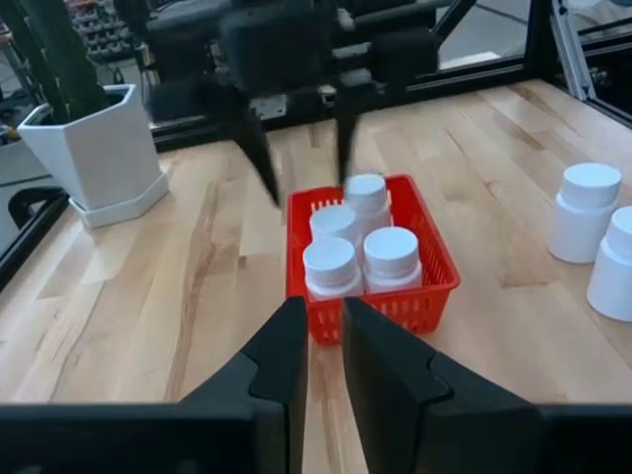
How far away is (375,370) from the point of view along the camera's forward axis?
77 millimetres

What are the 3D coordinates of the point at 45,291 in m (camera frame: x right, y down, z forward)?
(-0.290, 0.058, 0.433)

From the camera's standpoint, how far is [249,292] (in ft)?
1.261

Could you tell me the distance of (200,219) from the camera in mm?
500

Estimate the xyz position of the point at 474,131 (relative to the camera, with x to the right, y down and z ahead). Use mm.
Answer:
(202, -136, 562)

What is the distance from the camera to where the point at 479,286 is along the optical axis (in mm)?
349

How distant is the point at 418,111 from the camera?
0.643 metres

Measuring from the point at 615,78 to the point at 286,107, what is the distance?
0.491 m

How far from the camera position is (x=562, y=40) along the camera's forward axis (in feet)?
1.981

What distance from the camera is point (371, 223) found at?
358 millimetres

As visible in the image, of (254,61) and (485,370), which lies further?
(485,370)

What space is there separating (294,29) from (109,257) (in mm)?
360

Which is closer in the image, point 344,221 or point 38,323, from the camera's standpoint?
point 344,221

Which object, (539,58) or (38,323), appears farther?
(539,58)

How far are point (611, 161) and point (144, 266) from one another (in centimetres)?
49.8

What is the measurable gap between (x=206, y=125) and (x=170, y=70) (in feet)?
1.478

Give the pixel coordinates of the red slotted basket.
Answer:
[436, 286]

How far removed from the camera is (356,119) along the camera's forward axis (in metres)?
0.280
